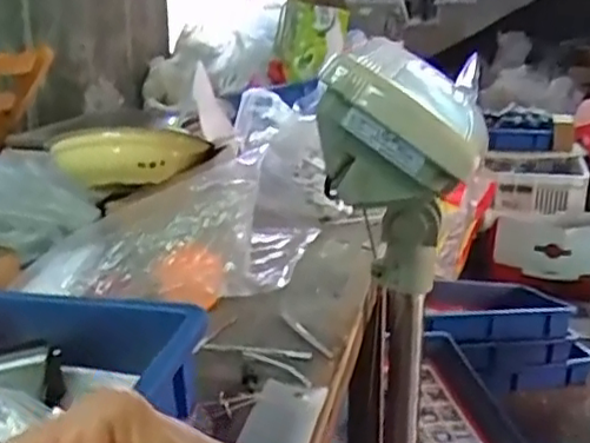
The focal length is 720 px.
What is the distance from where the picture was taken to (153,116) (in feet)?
6.257

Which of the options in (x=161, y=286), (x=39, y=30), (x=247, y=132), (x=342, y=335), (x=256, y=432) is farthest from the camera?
(x=39, y=30)

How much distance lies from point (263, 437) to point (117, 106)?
144.5 centimetres

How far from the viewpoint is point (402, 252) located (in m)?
0.805

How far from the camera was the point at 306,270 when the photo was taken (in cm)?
92.2

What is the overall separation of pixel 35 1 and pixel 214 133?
3.553ft

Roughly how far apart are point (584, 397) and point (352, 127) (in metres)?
1.435

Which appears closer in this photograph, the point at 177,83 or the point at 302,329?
the point at 302,329

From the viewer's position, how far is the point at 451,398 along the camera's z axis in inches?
67.31

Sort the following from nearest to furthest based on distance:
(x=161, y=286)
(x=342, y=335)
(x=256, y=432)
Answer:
(x=256, y=432) → (x=161, y=286) → (x=342, y=335)

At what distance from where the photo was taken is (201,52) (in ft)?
8.094

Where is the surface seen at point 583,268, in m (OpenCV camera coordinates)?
(1.059, 0.171, 2.690)

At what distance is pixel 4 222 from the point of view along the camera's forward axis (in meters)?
0.905

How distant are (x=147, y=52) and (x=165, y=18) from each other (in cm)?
14.9

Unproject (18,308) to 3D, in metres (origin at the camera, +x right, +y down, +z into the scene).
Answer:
(-0.244, 0.076, 0.629)

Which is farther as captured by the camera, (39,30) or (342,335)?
(39,30)

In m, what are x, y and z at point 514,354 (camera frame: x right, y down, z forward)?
(0.562, 0.340, 1.876)

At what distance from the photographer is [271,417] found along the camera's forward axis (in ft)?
1.929

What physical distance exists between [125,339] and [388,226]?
33.3cm

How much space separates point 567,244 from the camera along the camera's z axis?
262.0 centimetres

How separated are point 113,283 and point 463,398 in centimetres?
124.6

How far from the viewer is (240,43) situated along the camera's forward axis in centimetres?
241.0

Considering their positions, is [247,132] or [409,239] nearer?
[409,239]
